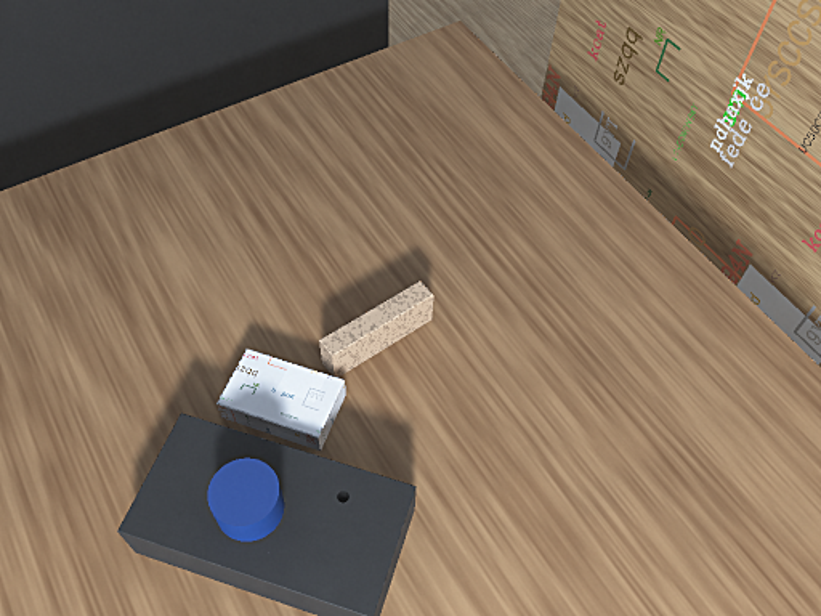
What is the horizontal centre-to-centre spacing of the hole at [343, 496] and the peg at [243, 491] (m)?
0.052
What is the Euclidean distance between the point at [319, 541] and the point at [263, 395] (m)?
0.109
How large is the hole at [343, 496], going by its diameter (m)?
0.007
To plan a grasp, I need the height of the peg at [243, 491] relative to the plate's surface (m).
0.025
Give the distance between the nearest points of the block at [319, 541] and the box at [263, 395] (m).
0.018
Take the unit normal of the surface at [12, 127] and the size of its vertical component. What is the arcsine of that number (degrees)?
0
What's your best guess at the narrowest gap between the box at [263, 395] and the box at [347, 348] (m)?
0.008
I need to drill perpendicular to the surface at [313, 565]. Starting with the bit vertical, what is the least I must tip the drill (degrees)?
0
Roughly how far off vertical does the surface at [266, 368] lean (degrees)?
90
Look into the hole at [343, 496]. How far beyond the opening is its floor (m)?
0.010
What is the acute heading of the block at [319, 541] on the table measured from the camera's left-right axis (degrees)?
18
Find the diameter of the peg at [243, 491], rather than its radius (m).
0.038
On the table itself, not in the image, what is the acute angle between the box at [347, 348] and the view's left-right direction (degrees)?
37
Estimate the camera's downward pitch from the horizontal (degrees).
55
